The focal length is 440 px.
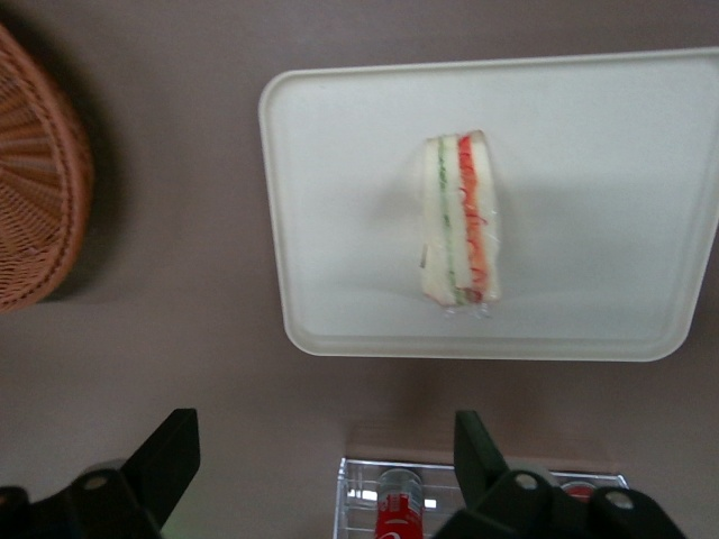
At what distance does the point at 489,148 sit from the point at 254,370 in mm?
326

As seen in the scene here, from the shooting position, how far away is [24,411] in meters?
0.536

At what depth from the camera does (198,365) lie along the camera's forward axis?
1.576ft

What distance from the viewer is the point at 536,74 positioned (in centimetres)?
33.8

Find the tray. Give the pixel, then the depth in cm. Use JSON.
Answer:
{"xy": [337, 225], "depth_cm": 40.2}

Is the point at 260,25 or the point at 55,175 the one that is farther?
the point at 55,175

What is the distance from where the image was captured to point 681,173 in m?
0.353

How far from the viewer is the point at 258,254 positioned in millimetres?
422

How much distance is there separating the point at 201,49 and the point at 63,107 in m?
0.118

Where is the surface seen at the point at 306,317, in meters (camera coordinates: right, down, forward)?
(-0.057, 0.042, 0.442)

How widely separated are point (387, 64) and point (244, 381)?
35.0cm

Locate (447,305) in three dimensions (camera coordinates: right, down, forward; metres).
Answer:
(0.064, 0.023, 0.328)

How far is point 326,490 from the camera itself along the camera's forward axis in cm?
53.0

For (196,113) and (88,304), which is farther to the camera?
(88,304)

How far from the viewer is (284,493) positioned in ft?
1.772

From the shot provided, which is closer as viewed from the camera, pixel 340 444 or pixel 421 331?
pixel 421 331

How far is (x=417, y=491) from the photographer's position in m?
0.476

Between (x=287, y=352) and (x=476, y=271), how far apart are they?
23.7 cm
